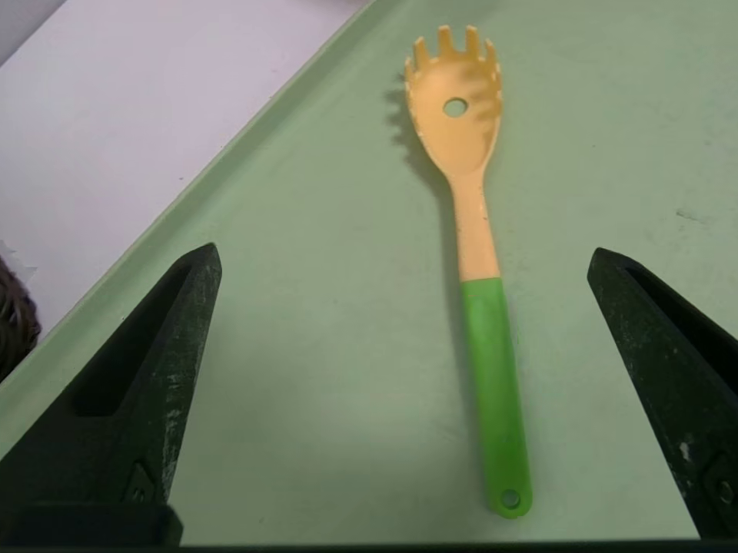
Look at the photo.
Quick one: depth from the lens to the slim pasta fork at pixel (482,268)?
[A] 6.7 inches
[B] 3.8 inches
[A] 6.7 inches
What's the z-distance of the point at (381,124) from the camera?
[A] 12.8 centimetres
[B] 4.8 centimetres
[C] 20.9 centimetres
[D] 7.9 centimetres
[C] 20.9 centimetres
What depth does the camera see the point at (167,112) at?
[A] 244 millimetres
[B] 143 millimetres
[A] 244 millimetres
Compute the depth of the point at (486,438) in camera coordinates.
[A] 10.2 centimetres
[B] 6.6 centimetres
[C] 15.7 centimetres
[C] 15.7 centimetres
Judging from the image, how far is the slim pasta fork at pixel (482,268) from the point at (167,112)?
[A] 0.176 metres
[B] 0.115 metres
[A] 0.176 metres
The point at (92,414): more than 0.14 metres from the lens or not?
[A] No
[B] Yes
[A] No
